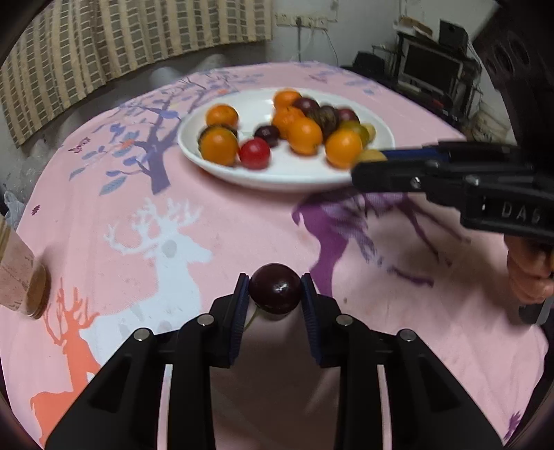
Prompt: Between pixel [205, 210] and pixel [103, 155], how far is it? [cm] Number only.
Response: 26.7

Prompt: Which is farther out, pixel [103, 155] or pixel [362, 277]?
Response: pixel [103, 155]

Prompt: Between pixel [152, 244] and pixel [319, 360], what's the distance? [cm] Number only.
Response: 15.3

